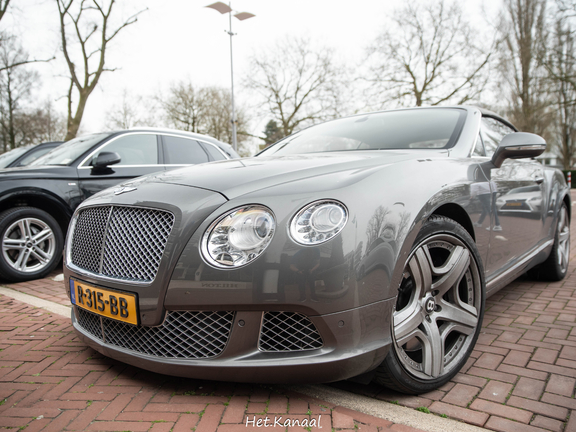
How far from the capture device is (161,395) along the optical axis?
6.02 ft

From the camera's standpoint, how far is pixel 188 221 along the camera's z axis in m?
1.71

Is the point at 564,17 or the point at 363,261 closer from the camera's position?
the point at 363,261

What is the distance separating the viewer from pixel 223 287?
1.60m

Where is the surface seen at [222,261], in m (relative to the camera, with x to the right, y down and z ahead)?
(-0.25, 0.17, 1.62)

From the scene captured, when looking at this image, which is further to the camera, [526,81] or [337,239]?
[526,81]

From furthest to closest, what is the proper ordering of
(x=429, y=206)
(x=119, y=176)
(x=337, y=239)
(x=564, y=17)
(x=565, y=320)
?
1. (x=564, y=17)
2. (x=119, y=176)
3. (x=565, y=320)
4. (x=429, y=206)
5. (x=337, y=239)

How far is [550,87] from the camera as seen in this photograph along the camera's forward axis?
77.3 feet

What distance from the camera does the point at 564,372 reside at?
215 cm

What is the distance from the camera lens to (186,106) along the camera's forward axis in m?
30.3

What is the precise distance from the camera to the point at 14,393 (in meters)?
1.89

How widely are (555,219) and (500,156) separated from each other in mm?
1639

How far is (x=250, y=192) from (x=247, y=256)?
282 mm

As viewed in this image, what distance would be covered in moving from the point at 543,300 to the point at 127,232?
3.27 m

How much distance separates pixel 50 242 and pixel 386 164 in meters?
3.88

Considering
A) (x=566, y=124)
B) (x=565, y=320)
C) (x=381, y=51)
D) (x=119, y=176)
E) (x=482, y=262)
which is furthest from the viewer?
(x=566, y=124)

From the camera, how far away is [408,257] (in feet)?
5.94

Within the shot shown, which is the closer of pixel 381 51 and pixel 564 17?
pixel 564 17

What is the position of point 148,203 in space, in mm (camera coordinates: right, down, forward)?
(-612, -55, 1866)

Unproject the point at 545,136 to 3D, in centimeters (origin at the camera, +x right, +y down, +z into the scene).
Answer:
(2453, -758, 4105)

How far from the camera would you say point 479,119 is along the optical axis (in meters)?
2.94

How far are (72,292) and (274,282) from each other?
3.96ft

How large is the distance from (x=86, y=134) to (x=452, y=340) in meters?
5.13
